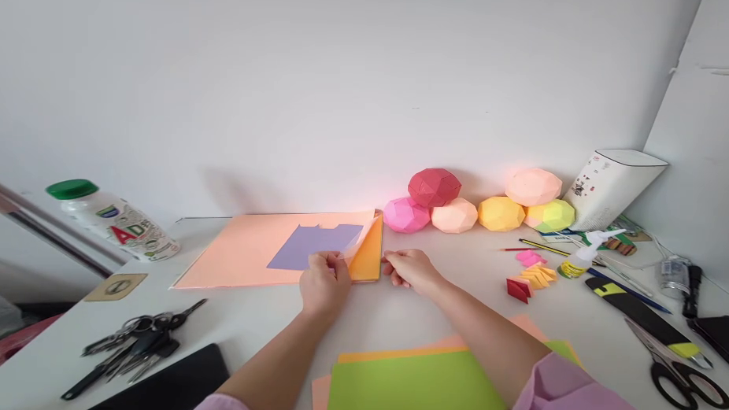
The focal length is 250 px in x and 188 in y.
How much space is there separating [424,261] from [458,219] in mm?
139

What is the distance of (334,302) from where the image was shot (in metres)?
0.35

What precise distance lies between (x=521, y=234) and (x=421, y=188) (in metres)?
0.26

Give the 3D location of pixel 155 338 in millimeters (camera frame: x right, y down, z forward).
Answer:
(-256, 221, 373)

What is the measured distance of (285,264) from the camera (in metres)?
0.47

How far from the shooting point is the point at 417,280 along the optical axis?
1.142 feet

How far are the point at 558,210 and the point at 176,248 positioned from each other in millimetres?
723

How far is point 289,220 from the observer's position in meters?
0.57

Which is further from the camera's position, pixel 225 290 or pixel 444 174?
pixel 225 290

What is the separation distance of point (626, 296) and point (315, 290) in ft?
1.52

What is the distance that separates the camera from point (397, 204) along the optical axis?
0.47 m

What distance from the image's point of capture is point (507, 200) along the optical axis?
1.483 feet

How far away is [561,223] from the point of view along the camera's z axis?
0.42 metres

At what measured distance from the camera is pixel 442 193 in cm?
40.3

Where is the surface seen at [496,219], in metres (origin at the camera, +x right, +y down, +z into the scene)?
(0.255, 0.038, 0.451)

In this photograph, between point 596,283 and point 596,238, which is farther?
point 596,283

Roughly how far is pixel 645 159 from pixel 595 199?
0.370 feet

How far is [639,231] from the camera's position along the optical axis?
17.39 inches

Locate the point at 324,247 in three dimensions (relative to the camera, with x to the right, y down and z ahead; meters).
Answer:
(-0.072, 0.108, 0.509)

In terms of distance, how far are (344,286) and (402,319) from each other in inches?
3.97
